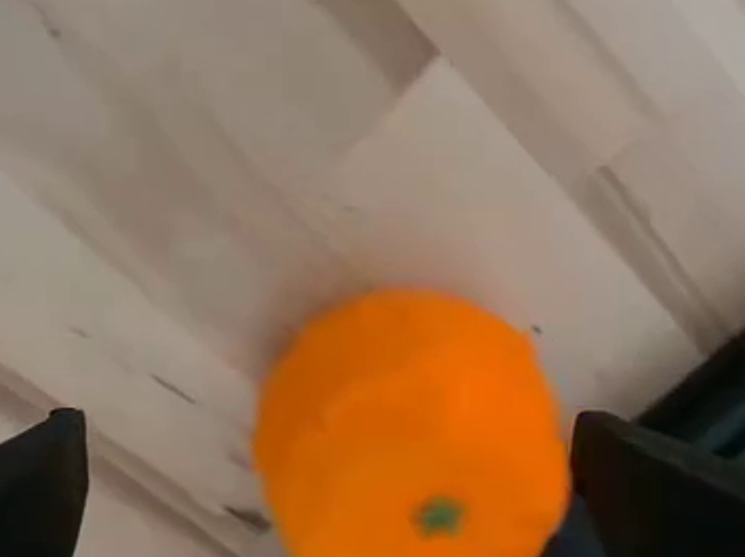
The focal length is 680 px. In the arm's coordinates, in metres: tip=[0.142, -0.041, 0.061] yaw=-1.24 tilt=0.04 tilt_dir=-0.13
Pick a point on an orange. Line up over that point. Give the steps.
Orange: at (411, 452)
Spot straight below the gripper: (313, 301)
Offset right in the image ≈ 0.017 m
Offset up in the image ≈ -0.018 m
Image right, in the arm's axes = (cos(yaw), sin(yaw)) = (cos(-1.24), sin(-1.24)) = (0.325, -0.946)
Image up, in the arm's axes = (-sin(yaw), cos(yaw)) = (0.946, 0.325)
Move = offset right × image right + offset up × image up = 0.017 × (0.325, -0.946) + (-0.018) × (0.946, 0.325) = (-0.012, -0.022) m
New position = tip + move = (0.142, -0.041) + (-0.012, -0.022) = (0.130, -0.063) m
Distance to move = √((-0.012)² + (-0.022)²) = 0.025 m
Lined up to begin with (within 0.02 m)? 0.025 ≥ 0.02, so no
